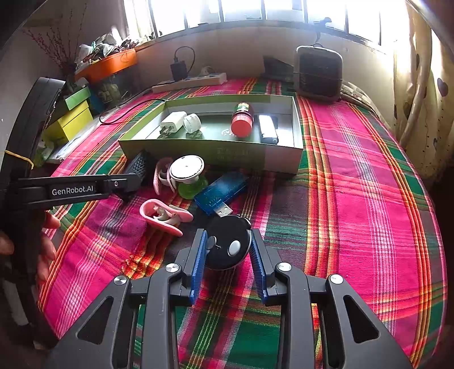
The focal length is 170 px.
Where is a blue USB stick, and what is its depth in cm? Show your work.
Location: (223, 192)
Edge pixels: (203, 211), (247, 178)
Apparent size = sqrt((247 - 203)^2 + (211 - 178)^2) = 55 px
Real size ≈ 5.1 cm
Distance from the camera = focal length * real size / apparent size = 170 * 5.1 / 55 = 15.8 cm
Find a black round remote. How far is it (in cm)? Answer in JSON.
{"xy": [227, 245], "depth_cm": 10.6}
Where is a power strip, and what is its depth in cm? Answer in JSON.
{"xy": [190, 81], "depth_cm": 46.4}
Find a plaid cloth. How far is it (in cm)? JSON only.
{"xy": [355, 170], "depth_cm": 17.3}
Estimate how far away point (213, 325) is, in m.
0.094
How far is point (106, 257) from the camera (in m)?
0.133
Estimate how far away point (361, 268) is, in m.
0.102
